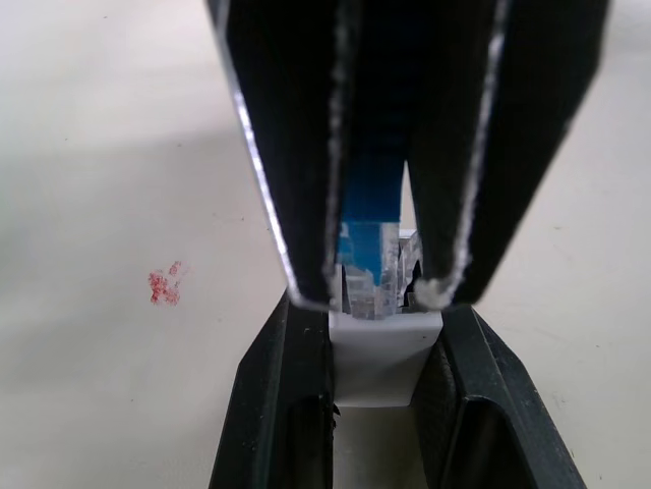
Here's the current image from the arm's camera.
### For this image, is the camera closer to pixel <43, 338> or not, when compared with pixel <261, 388>? Return a boolean.
false

### Pixel <463, 379> is how far from the camera?
roughly 0.062 m

### Straight-line distance, the white coupler at <379, 357> to pixel <151, 382>?
roughly 0.061 m

### What is the distance between the camera and the white coupler at <379, 357>?
roughly 0.072 m

### What is the depth value of pixel <490, 460>?
roughly 0.062 m

